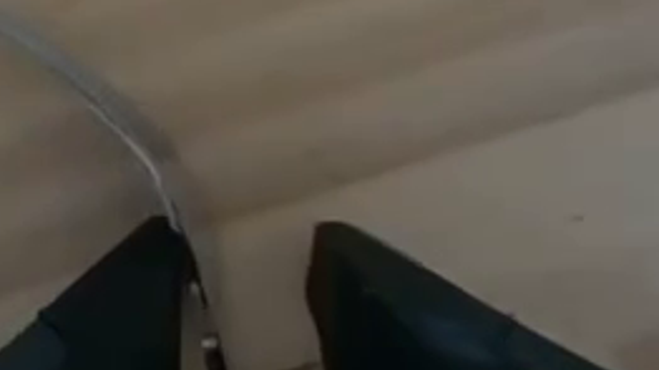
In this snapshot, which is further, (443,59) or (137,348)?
(443,59)

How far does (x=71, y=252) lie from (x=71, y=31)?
0.096 ft

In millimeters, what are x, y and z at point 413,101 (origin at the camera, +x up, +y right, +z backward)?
(11, 10, -109)

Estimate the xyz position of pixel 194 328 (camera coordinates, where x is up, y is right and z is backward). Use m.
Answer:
(-0.018, -0.018, -0.105)

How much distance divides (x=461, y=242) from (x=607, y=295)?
1.9cm

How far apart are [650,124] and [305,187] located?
0.045m

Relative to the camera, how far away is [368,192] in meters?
0.108

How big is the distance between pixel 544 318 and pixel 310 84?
0.042 metres

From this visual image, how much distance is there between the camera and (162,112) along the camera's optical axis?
0.105m

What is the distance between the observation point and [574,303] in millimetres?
111

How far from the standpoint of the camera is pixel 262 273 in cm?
10.6

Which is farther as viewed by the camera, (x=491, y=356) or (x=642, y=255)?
(x=642, y=255)

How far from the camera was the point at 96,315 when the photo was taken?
74 mm

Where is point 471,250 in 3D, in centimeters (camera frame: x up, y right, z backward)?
(-0.8, 1.7, -10.9)

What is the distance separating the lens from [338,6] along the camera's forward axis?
10.7 centimetres

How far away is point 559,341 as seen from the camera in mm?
111

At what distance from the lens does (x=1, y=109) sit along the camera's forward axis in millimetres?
102

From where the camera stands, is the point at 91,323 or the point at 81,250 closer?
the point at 91,323

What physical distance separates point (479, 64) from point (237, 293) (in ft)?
0.141

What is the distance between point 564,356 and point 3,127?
7.2 cm

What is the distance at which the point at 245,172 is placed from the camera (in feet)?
0.348
